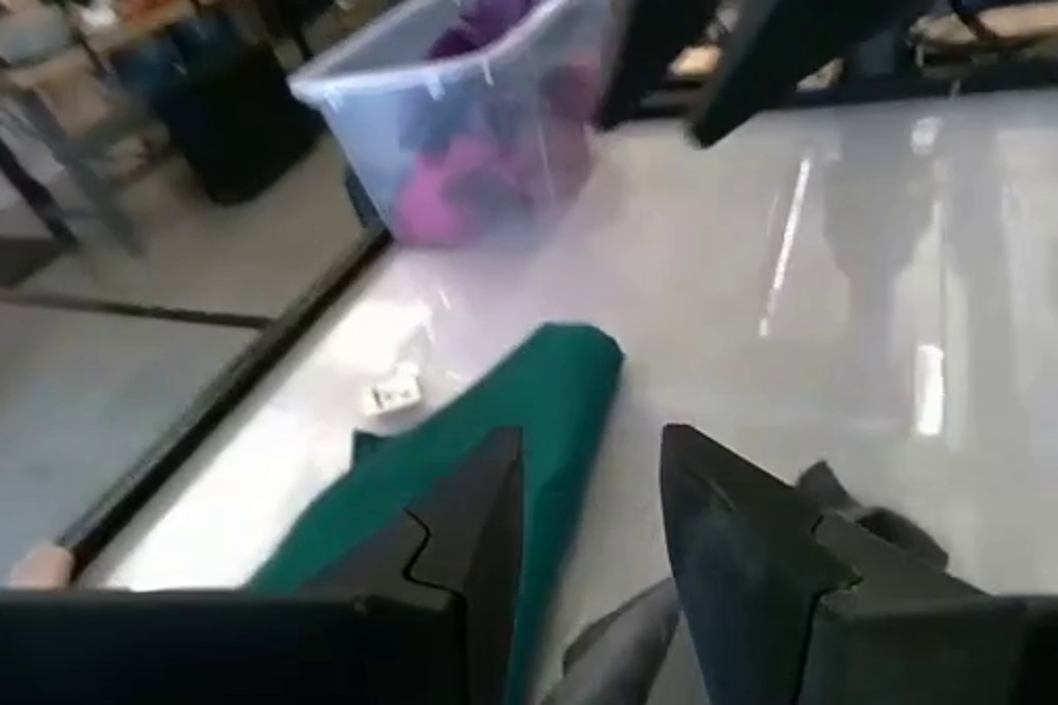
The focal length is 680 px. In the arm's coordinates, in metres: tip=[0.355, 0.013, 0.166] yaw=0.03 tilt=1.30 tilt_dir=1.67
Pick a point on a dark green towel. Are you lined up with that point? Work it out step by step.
Dark green towel: at (544, 394)
Spot straight below the gripper: below the picture
Error right in the picture ~ -0.047 m
Error up in the picture ~ 0.197 m
Picture right, in the arm's axes = (cos(yaw), sin(yaw)) = (cos(0.03), sin(0.03)) = (1.000, 0.030)
Picture up, in the arm's axes = (-sin(yaw), cos(yaw)) = (-0.030, 1.000)
Move = error right * picture right + error up * picture up = -0.047 * (1.000, 0.030) + 0.197 * (-0.030, 1.000) = (-0.053, 0.196) m
Target = tip + move = (0.355, 0.013) + (-0.053, 0.196) = (0.302, 0.209) m
Distance to move = sqrt((-0.053)**2 + 0.196**2) = 0.203 m
Lined up (within 0.02 m)? 0.203 >= 0.02, so no
